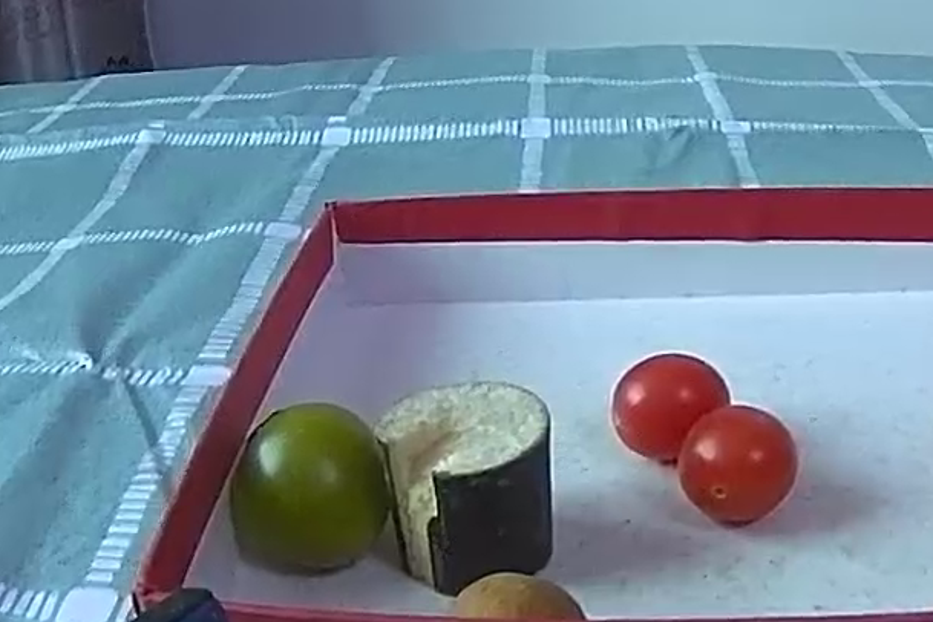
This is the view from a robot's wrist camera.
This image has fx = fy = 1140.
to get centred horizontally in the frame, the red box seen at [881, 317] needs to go left.
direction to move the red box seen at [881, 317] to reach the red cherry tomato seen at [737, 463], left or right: left
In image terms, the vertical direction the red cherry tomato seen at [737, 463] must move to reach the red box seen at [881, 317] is up.
